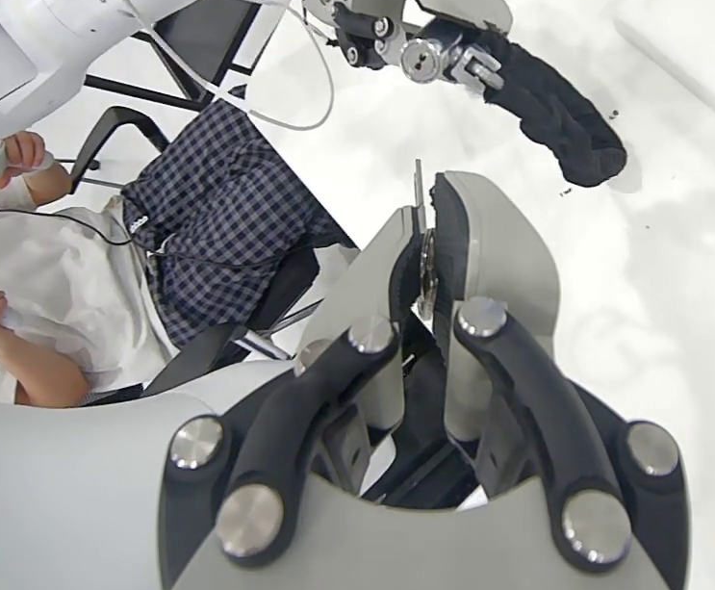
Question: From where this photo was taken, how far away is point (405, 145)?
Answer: 512 millimeters.

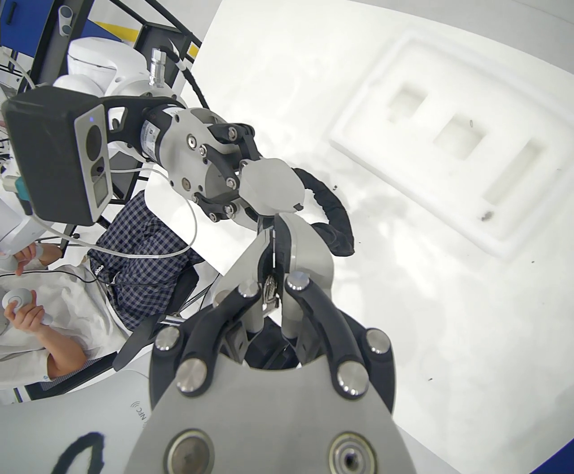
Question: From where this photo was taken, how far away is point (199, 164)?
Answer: 170 millimeters.

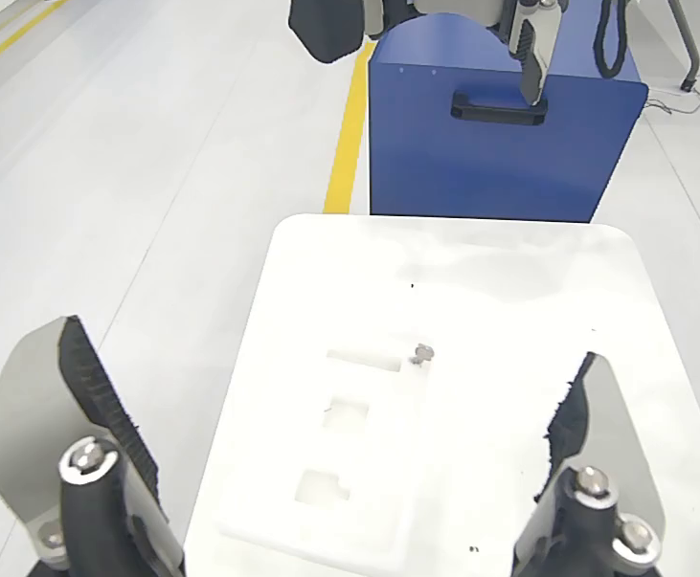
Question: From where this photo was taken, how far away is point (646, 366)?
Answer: 595 millimeters.

